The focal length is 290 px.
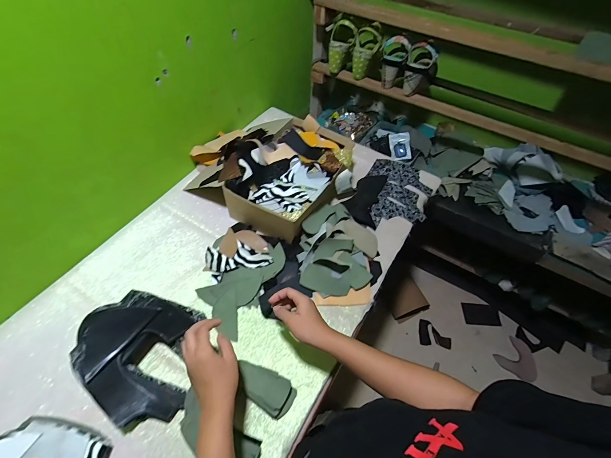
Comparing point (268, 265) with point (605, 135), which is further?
point (605, 135)

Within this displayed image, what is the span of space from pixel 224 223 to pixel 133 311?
0.976 ft

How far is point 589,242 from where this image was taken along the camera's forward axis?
2.881ft

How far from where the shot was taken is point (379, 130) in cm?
109.6

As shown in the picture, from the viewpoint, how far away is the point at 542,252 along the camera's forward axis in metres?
0.849

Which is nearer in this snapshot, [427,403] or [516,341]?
[427,403]

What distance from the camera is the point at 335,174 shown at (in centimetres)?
73.1

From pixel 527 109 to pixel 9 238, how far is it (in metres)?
1.260

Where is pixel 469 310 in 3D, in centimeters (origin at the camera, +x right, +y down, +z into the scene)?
(78.5, 39.2, 140.4)

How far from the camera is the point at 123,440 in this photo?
1.592 ft

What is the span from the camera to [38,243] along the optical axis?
0.599 metres

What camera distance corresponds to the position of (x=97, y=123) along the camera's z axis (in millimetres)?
591

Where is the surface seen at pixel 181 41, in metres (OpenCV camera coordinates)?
(-0.265, -0.402, 0.627)

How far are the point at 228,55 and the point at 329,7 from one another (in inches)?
12.72

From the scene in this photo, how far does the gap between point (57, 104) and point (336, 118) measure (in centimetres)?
83.5

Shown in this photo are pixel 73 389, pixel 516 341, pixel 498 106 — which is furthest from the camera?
pixel 516 341

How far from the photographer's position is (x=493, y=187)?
0.975 metres

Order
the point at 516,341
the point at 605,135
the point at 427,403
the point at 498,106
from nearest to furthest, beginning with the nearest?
the point at 427,403
the point at 605,135
the point at 498,106
the point at 516,341

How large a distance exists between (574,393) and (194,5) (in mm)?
1847

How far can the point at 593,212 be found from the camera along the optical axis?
91.1 centimetres

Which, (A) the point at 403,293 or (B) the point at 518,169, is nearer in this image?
(B) the point at 518,169

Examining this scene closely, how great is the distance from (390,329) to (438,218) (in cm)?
61.6

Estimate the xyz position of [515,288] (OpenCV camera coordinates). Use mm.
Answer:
(853, 243, 1192)
